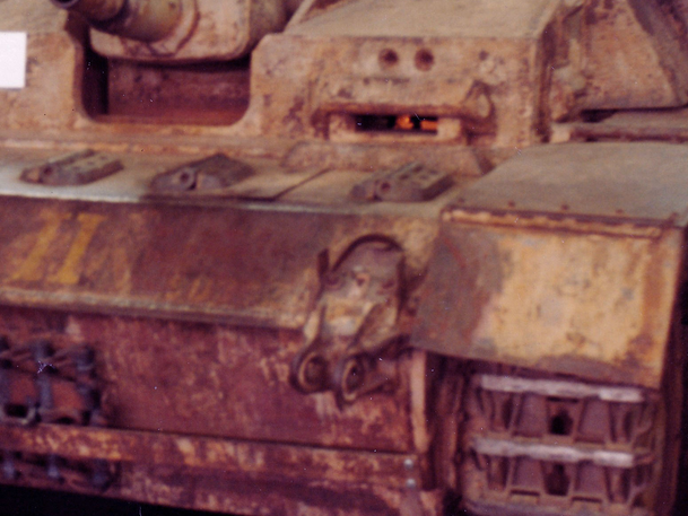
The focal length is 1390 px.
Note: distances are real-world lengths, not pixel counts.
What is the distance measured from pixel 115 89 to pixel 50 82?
0.25 m

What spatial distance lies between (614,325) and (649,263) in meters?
0.14

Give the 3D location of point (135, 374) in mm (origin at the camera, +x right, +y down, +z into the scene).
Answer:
(-488, 272, 3241)

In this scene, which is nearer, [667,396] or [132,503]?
[667,396]

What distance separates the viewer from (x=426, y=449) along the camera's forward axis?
120 inches

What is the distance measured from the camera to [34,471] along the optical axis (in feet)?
11.4

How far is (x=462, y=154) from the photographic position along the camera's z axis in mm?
3679

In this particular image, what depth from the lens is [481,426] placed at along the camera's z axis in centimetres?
294

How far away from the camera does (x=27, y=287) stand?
3.25 m

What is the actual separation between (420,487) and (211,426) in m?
0.51

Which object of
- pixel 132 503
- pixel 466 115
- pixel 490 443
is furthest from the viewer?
pixel 132 503

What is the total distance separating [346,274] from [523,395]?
0.45 meters

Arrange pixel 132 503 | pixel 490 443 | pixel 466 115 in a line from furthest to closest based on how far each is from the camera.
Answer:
pixel 132 503 → pixel 466 115 → pixel 490 443

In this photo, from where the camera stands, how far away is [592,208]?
114 inches

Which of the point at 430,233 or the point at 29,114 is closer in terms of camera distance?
the point at 430,233

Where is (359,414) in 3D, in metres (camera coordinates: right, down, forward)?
(0.03, 0.34, 3.09)

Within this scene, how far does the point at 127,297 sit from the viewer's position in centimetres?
316

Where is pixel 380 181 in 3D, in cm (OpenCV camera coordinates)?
(8, -18, 330)

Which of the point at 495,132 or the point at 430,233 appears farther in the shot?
the point at 495,132

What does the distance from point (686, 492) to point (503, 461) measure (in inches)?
48.6

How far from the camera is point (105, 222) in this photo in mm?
3337

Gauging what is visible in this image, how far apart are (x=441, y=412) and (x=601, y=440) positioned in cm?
37

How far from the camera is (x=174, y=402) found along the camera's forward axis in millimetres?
3232
